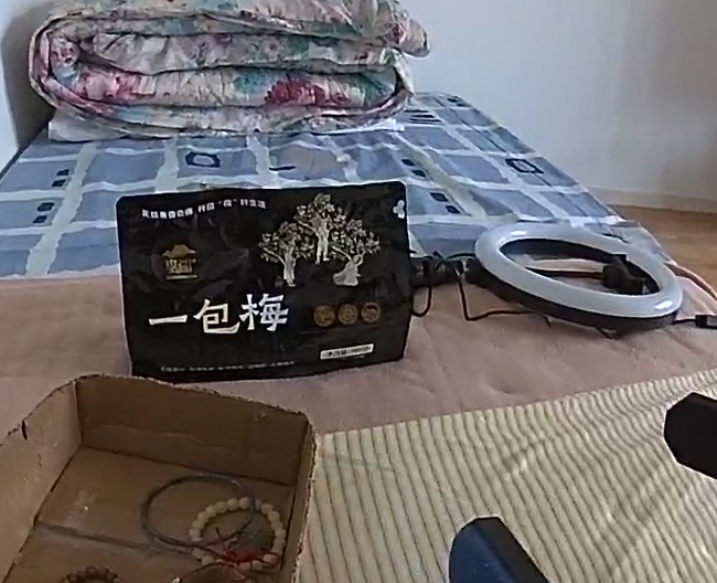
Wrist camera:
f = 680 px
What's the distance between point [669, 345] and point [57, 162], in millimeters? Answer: 972 millimeters
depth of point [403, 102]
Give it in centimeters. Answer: 132.2 centimeters
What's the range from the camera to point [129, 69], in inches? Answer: 44.8 inches
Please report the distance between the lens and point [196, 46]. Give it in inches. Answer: 46.1 inches
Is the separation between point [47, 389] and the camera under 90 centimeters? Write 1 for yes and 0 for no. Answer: 1
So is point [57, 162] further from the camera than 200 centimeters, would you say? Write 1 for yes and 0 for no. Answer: 0
